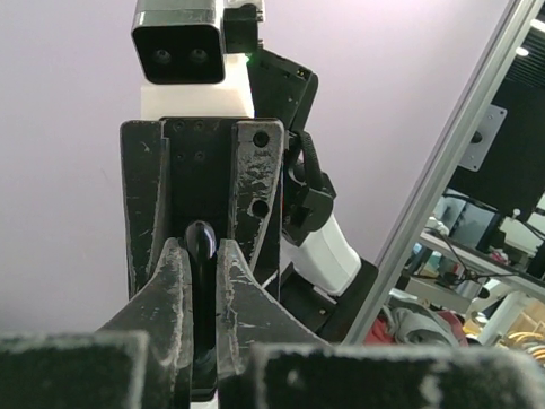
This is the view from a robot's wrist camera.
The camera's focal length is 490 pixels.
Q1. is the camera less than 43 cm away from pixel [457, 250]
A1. No.

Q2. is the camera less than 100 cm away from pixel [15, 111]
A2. Yes.

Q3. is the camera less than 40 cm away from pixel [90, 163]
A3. No.

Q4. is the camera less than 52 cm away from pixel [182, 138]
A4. Yes.

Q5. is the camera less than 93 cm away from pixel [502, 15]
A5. Yes.

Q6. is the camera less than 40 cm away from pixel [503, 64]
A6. No.

